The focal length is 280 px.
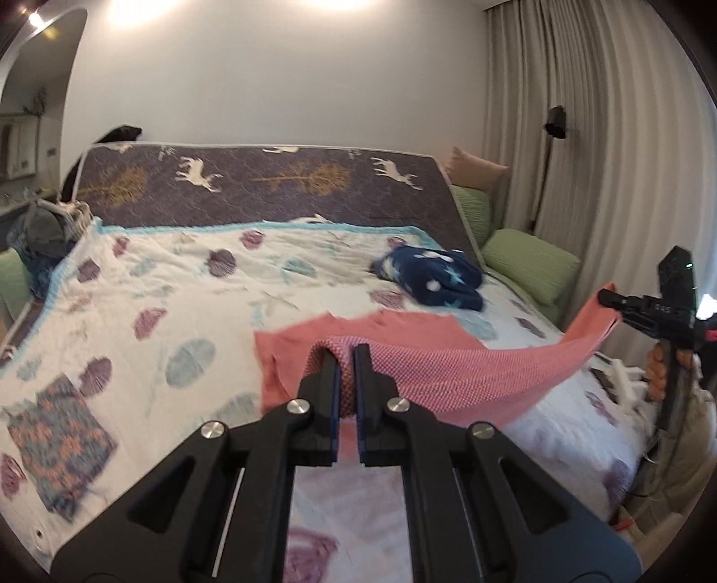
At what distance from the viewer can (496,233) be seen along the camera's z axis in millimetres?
1424

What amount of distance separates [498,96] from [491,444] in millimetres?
2129

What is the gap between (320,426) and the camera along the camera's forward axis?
7.4cm

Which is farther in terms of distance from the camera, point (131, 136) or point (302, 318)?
point (131, 136)

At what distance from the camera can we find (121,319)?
1.701 feet

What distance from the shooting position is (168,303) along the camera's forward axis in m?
0.575

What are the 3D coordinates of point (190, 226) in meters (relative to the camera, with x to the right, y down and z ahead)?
(-0.610, -0.224, 0.939)

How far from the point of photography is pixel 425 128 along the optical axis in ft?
4.740

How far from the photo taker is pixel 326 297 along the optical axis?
2.033 ft

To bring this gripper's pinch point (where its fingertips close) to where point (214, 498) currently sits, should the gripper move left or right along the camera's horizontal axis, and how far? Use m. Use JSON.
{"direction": "left", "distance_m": 0.032}

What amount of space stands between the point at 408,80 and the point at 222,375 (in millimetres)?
1729

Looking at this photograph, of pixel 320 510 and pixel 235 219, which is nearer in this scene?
pixel 320 510

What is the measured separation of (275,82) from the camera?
1.118 metres

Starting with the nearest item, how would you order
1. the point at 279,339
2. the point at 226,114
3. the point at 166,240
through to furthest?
the point at 279,339, the point at 166,240, the point at 226,114

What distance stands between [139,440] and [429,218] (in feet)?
4.356

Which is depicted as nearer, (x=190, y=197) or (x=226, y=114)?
(x=190, y=197)

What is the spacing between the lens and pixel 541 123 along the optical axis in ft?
3.804

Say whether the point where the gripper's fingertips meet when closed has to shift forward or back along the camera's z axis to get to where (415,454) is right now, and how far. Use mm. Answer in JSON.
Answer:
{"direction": "back", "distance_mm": 72}

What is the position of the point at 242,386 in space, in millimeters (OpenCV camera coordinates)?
(-149, 147, 356)

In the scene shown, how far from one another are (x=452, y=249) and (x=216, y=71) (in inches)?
59.56

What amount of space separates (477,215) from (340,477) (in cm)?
153.6

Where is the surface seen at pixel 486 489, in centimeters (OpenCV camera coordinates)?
(3.3, 4.8, 4.5)

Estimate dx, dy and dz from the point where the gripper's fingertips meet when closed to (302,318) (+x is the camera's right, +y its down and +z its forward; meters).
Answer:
(-0.086, 0.033, 0.400)

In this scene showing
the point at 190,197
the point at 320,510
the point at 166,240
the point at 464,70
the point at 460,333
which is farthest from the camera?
the point at 464,70

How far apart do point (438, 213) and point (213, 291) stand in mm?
1082

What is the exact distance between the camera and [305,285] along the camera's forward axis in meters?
0.804

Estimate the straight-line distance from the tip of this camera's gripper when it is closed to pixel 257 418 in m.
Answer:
0.248
